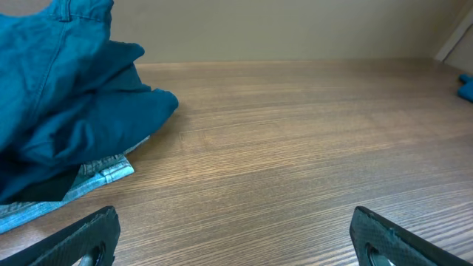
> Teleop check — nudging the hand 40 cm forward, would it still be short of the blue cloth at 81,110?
Nope
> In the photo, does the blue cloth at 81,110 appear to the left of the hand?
Yep
